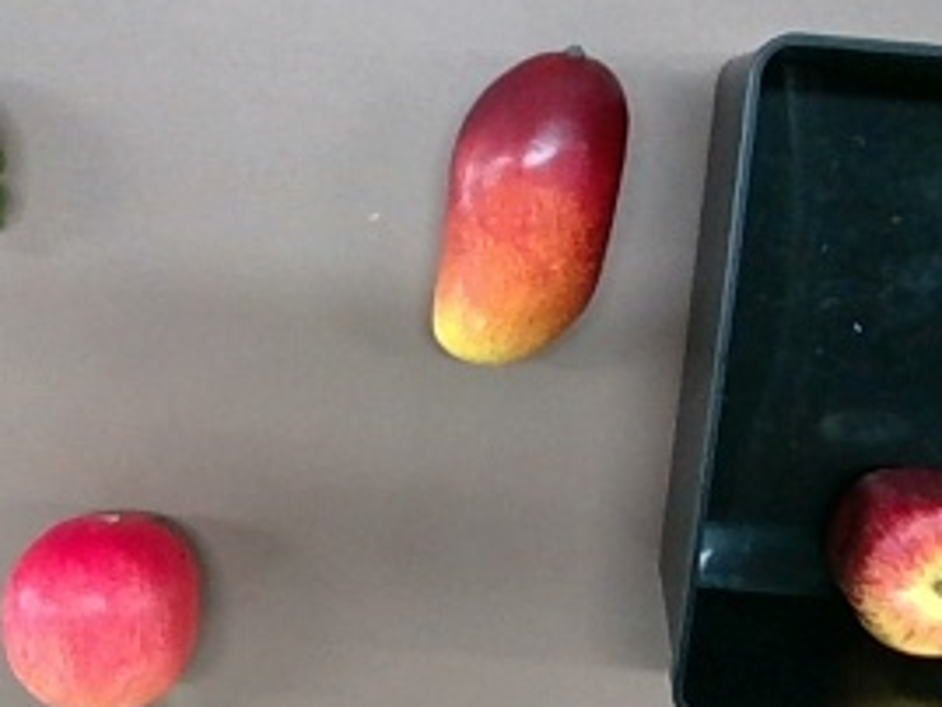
If this photo were rotated 90 degrees counterclockwise, would the pomegranate at <106, 593> be below or above the apple at <926, 551>? Below.
Turning the photo upside down by flipping it top to bottom, on which side would the pomegranate at <106, 593> appear, left or right? Left.
